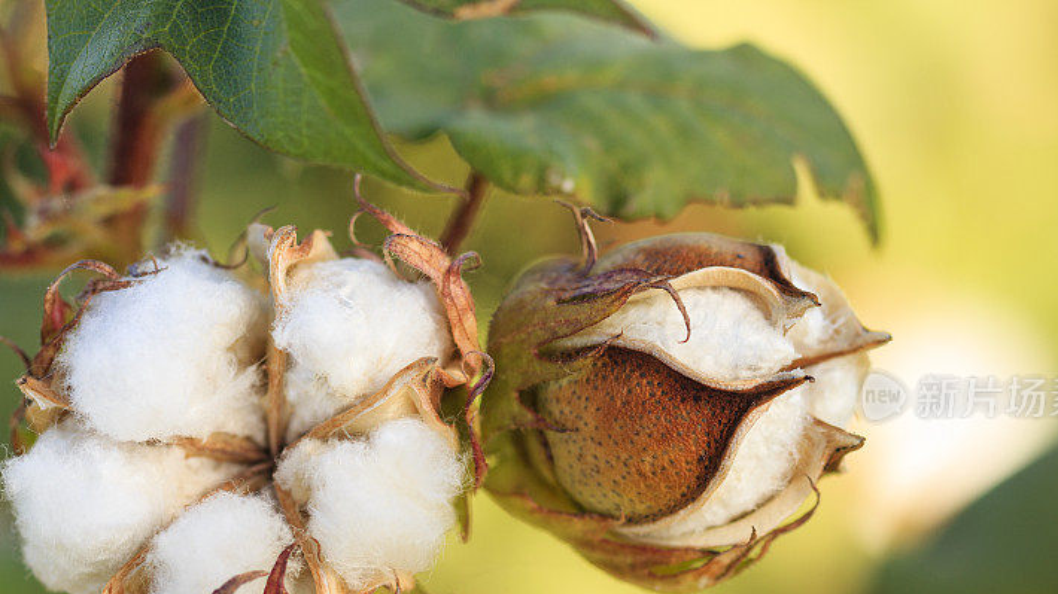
**Would you say the dried brown husk at (645, 407) is wider than 2 cm?
a. Yes b. No**
a. Yes

